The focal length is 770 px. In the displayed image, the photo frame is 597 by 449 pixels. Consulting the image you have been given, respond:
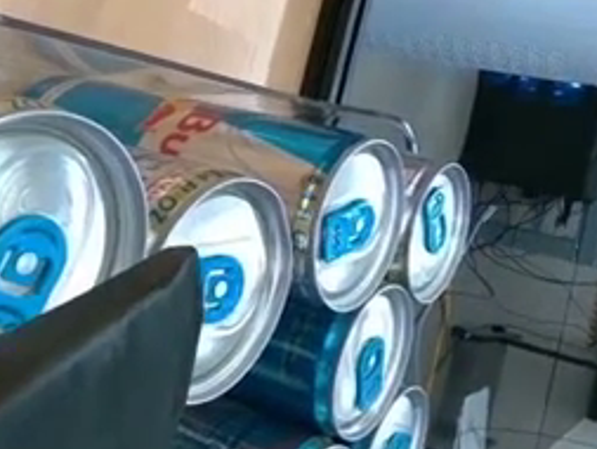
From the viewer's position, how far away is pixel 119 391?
83 mm

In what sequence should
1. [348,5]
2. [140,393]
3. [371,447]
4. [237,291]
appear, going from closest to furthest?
1. [140,393]
2. [237,291]
3. [371,447]
4. [348,5]

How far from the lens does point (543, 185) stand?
291.1cm

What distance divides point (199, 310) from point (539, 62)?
1150mm

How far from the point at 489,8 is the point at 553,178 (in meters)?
1.866

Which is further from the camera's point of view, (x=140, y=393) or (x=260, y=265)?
(x=260, y=265)

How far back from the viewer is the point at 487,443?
332.8cm

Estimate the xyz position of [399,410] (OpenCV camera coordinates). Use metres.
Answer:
(0.039, 0.069, 0.292)

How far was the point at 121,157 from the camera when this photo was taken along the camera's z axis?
0.475 feet

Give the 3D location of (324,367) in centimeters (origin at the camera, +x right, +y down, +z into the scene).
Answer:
(0.9, 4.3, 23.9)

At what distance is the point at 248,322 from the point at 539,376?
148.10 inches

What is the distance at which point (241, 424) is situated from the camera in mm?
250

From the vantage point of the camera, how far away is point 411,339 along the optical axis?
0.283 m

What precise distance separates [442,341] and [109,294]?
2.888 metres

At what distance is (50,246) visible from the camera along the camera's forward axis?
0.138 metres

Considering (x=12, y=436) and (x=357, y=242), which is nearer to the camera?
(x=12, y=436)

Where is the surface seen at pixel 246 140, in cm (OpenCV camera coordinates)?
(-1.4, -2.5, 22.6)

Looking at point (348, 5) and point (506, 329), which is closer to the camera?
point (348, 5)

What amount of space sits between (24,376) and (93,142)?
0.245 ft

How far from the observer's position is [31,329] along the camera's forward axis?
83 mm

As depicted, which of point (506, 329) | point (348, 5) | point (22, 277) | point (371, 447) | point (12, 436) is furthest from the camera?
point (506, 329)

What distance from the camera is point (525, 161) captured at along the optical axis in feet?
9.569

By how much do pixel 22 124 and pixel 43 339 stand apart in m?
0.059
